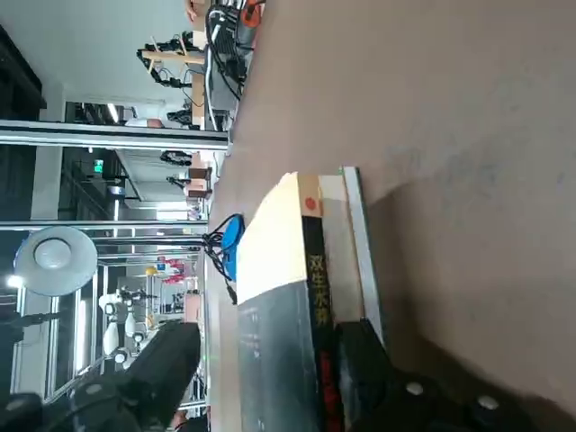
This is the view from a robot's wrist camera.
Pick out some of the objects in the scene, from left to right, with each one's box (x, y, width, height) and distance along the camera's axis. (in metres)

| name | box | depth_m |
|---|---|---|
| round white lamp | [14, 227, 83, 69] | 0.550 |
| green exit sign | [94, 159, 10, 15] | 5.306 |
| blue device | [221, 214, 24, 68] | 0.674 |

